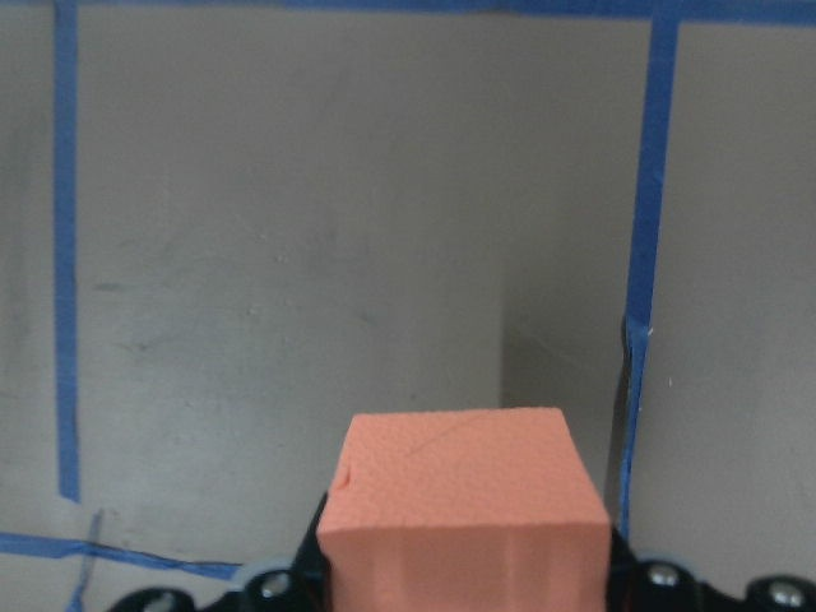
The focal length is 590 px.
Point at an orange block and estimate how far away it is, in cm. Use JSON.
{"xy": [468, 510], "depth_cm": 11.8}
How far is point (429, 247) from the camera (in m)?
0.236
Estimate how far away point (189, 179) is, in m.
0.241
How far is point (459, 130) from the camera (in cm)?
23.0
